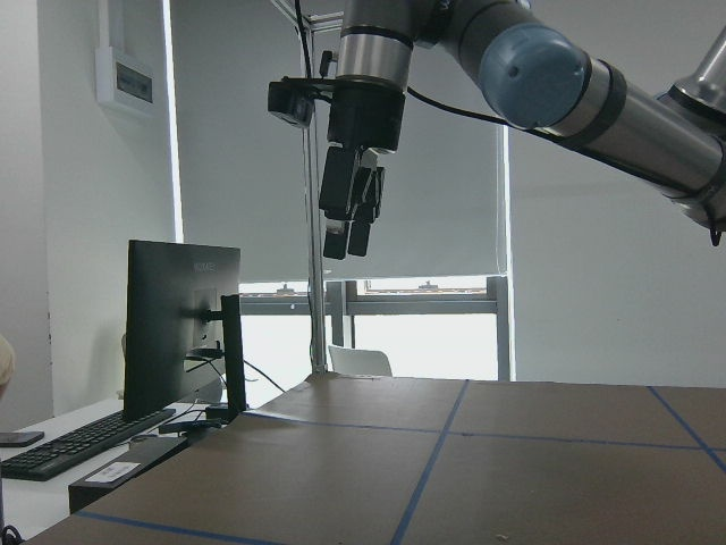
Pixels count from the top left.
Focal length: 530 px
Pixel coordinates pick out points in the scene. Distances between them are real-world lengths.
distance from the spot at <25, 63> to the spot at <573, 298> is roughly 2.4 metres
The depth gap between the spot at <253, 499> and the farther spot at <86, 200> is 1.6 metres.
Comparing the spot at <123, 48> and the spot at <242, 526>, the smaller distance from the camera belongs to the spot at <242, 526>.
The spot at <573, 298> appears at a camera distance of 2.3 metres.
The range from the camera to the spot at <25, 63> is 2.0 metres.
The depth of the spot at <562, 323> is 2.3 metres.
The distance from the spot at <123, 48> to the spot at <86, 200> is 0.8 metres.
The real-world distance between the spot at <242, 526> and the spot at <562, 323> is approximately 2.0 metres.
